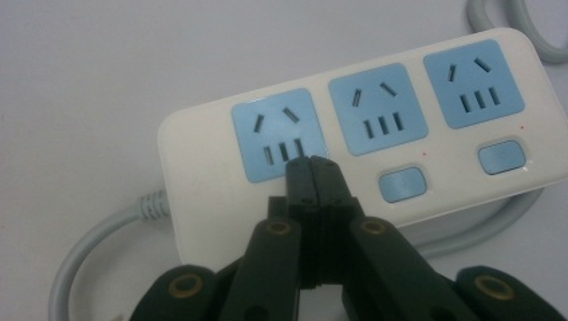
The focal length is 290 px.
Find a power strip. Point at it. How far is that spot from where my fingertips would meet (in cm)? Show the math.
Where the fingertips would meet: at (306, 177), depth ≈ 11.2 cm
Power strip: at (375, 80), depth ≈ 12.2 cm
Forward = object depth - fingertip depth = 12.2 - 11.2 = 1.0 cm
Right of the fingertips ≈ 3.0 cm
Down from the fingertips ≈ -4.0 cm
Total distance = √(forward² + right² + down²) = √(1.0² + 3.0² + (-4.0)²) = 5.1 cm
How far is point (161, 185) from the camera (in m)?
0.147
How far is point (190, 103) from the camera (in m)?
0.154
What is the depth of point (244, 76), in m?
0.156
